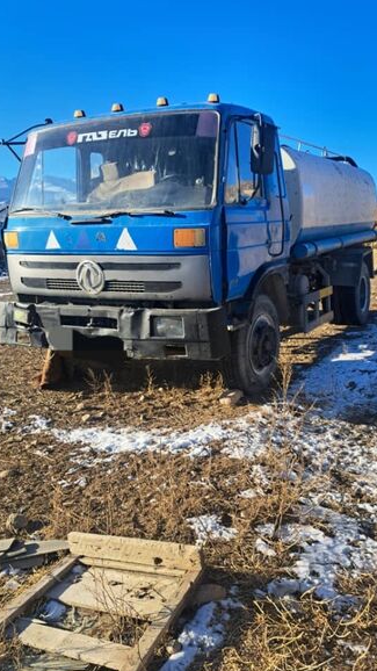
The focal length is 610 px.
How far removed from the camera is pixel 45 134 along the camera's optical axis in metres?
6.08

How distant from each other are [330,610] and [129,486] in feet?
5.62

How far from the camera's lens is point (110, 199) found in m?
5.46

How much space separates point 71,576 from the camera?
3167mm

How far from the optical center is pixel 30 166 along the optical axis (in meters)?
6.05

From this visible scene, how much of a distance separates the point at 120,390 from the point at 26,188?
224 cm

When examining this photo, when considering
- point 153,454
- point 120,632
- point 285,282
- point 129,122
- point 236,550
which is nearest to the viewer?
point 120,632

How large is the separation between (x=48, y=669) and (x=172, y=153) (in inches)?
159

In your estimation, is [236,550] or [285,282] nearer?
[236,550]

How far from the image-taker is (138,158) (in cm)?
544

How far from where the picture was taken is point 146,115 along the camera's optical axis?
18.1 ft

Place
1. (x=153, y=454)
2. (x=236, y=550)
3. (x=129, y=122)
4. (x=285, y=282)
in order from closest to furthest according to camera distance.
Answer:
(x=236, y=550) < (x=153, y=454) < (x=129, y=122) < (x=285, y=282)

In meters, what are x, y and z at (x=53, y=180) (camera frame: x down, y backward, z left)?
(-1.50, -5.91, 1.30)

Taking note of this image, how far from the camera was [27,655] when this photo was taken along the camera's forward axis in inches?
102

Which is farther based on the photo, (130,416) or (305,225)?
(305,225)

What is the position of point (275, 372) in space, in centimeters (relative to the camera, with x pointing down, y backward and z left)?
(41, -687, -97)

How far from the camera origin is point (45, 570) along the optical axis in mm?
3268

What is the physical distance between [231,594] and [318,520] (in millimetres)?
923

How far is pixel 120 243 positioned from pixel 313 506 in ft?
8.74

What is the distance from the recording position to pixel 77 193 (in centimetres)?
573

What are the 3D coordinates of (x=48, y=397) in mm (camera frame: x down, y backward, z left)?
(629, -6242, 1426)

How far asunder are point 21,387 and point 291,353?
3574 mm
